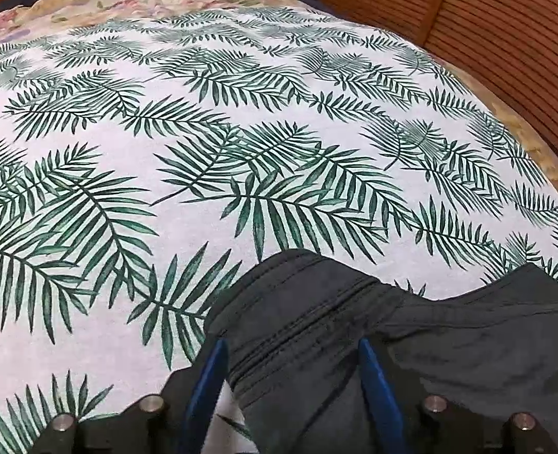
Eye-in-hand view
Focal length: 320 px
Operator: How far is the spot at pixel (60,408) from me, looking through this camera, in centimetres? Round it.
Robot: 11
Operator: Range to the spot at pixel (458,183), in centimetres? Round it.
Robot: 32
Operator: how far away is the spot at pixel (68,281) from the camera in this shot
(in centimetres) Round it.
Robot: 15
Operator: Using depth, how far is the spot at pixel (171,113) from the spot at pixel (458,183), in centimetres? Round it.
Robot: 32
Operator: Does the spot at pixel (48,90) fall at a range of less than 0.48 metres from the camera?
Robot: yes
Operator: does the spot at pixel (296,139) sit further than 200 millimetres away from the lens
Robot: yes
